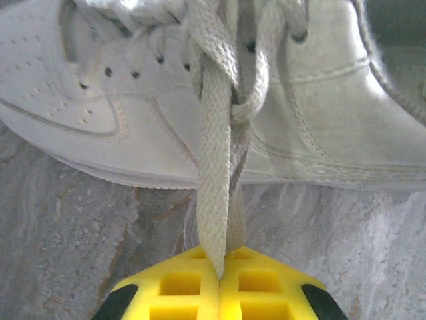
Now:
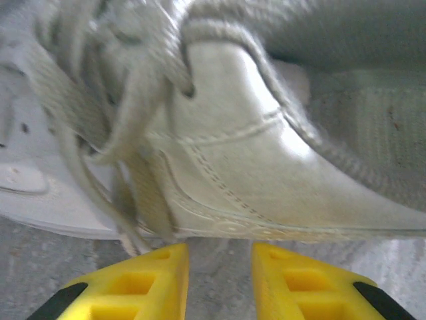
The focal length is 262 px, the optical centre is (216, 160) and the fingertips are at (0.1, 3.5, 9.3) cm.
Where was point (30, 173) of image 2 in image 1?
[103, 114]
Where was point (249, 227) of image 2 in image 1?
[306, 166]
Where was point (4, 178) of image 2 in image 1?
[75, 118]
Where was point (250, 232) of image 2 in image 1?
[305, 171]
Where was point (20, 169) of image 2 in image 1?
[95, 110]
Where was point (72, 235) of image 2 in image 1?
[118, 182]
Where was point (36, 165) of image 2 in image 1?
[111, 107]
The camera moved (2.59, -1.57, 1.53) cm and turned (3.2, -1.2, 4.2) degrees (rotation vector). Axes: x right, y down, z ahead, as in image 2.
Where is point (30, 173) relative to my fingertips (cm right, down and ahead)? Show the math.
Match in image 1: (103, 114)
Lens distortion: small
Corrected for the turn = (103, 114) rotated by (-3.2, 1.2, -4.2) degrees = (108, 137)
Shift in x = 108 - 30 = 78 px
Pixels from centre = 108 - 216 = -108 px
Depth = (focal length * move right - pixels from centre * move ahead) / shift = (262 * 2.59 - (-108) * 1.53) / 78 = (678.58 - (-165.24)) / 78 = 843.82 / 78 = 10.8 cm
Right of the camera = (x - centre x) * depth / focal length = (30 - 216) * 10.8 / 262 = -7.7 cm
Down from the camera = (y - centre y) * depth / focal length = (173 - 160) * 10.8 / 262 = 0.5 cm
Offset = (right, down, depth) - fingertips = (-7.7, 0.5, 10.8) - (0.1, 3.5, 9.3) = (-7.8, -3.0, 1.5) cm
Between the fingers? no
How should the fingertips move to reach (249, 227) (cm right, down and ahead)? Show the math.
Match in image 1: (306, 166)
Lens distortion: small
Corrected for the turn = (306, 166) rotated by (-3.2, 1.2, -4.2) degrees = (313, 174)
Shift in x = 313 - 249 = 64 px
Pixels from centre = 313 - 216 = 97 px
Depth = (focal length * move right - pixels from centre * move ahead) / shift = (262 * 2.59 - 97 * 1.53) / 64 = (678.58 - 148.41) / 64 = 530.17 / 64 = 8.3 cm
Right of the camera = (x - centre x) * depth / focal length = (249 - 216) * 8.3 / 262 = 1.0 cm
Down from the camera = (y - centre y) * depth / focal length = (227 - 160) * 8.3 / 262 = 2.1 cm
Offset = (right, down, depth) - fingertips = (1.0, 2.1, 8.3) - (0.1, 3.5, 9.3) = (0.9, -1.4, -1.0) cm
Between the fingers? maybe
